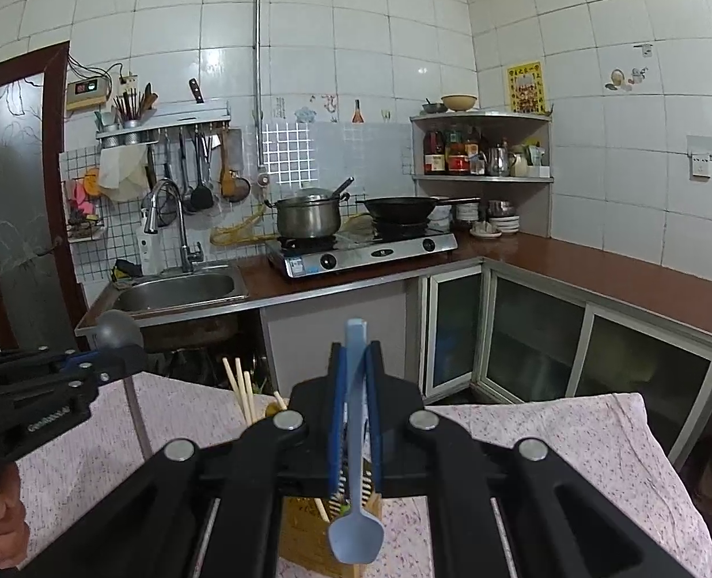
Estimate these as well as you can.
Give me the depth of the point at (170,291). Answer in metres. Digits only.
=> 1.24
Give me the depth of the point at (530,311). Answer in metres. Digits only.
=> 1.28
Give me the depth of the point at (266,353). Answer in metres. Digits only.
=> 1.14
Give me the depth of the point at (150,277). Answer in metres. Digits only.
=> 1.29
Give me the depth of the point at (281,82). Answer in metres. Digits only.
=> 1.40
